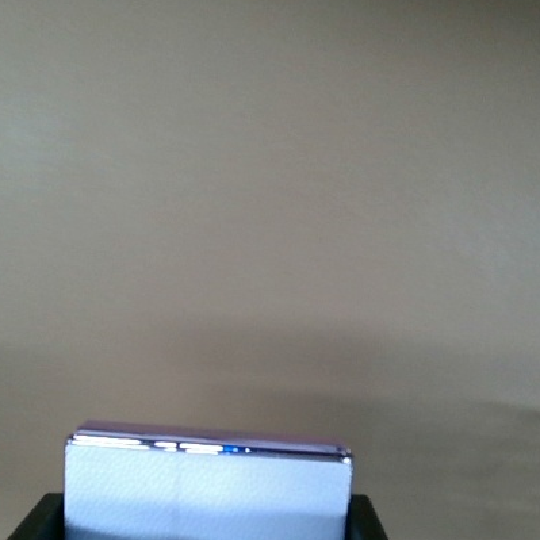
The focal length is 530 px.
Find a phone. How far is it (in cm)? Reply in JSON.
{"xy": [205, 536], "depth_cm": 13.7}
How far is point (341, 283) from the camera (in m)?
0.341
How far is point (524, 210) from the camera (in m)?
0.343
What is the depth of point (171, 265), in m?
0.331
